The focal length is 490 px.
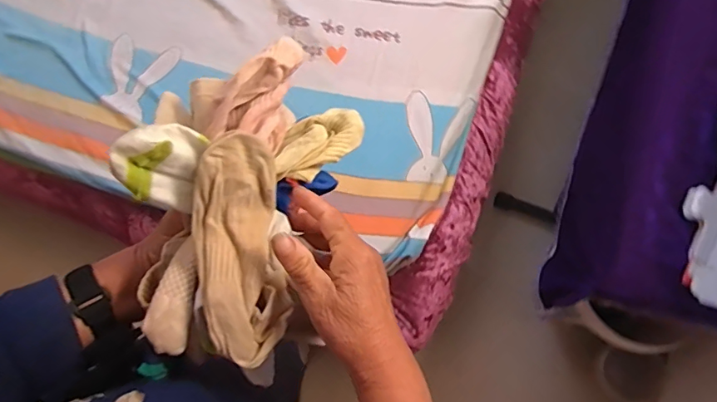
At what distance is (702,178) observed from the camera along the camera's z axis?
66.8cm

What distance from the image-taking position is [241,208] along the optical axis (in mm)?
341

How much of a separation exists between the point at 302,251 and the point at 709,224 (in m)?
0.608

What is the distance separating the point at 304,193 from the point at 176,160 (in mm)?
89

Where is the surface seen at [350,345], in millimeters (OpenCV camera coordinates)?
(-5, 90, 306)

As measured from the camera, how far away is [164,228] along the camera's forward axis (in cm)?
40.6

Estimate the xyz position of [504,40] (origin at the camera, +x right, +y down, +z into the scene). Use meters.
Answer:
(0.286, -0.315, 0.963)

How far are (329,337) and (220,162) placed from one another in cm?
13.4

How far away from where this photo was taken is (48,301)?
38.2 centimetres

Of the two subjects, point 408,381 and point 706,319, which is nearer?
point 408,381

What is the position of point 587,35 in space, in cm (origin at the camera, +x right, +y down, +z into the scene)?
(64.2, -46.5, 137.8)

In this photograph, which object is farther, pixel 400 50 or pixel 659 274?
pixel 400 50

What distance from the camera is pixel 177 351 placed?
0.344m

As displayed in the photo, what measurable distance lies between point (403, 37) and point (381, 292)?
0.688 metres

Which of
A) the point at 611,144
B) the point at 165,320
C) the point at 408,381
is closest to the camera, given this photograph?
the point at 408,381

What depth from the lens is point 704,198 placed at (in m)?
0.663

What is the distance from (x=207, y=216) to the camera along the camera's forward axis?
0.332 metres

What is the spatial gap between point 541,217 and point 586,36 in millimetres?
596

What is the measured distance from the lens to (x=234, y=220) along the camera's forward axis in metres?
0.340

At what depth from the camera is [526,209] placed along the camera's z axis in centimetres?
115.1

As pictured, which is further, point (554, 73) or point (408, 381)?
point (554, 73)

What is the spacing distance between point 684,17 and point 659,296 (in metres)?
0.453

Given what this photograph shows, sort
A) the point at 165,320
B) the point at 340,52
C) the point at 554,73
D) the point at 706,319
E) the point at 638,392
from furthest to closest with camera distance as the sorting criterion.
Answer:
the point at 554,73
the point at 638,392
the point at 340,52
the point at 706,319
the point at 165,320
